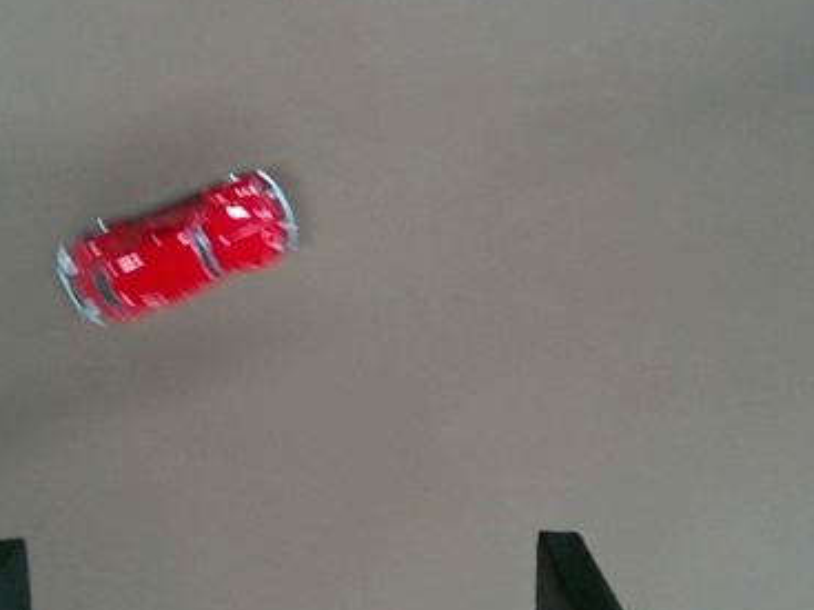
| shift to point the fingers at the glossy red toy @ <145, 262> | Left 8.4 cm and up 2.3 cm. |
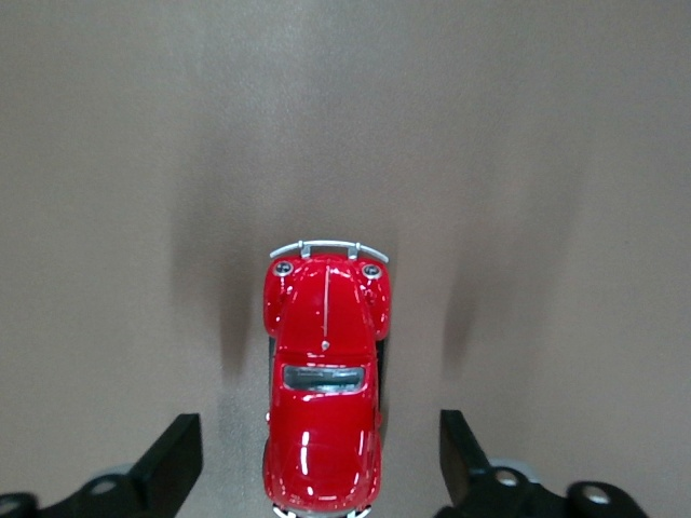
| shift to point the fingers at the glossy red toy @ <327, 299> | Right 0.3 cm and up 5.2 cm. |
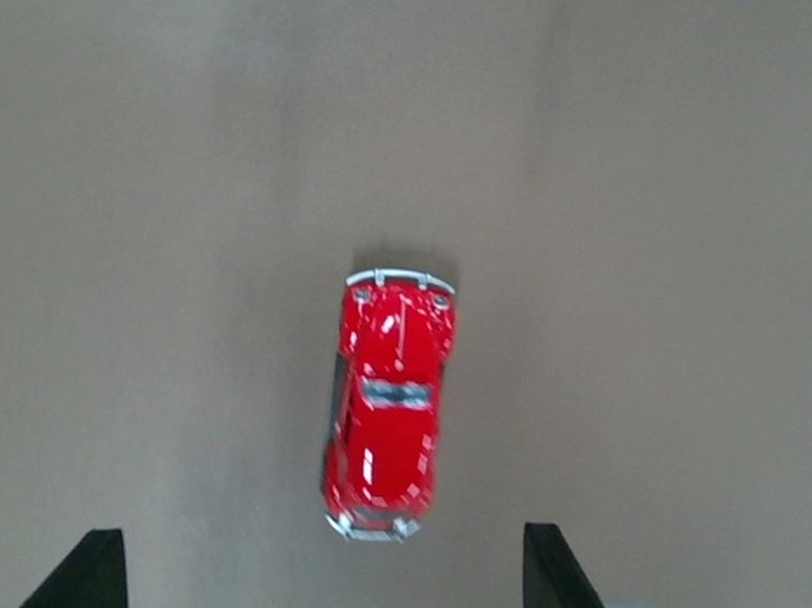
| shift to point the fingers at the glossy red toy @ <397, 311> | Right 2.0 cm and up 4.4 cm. |
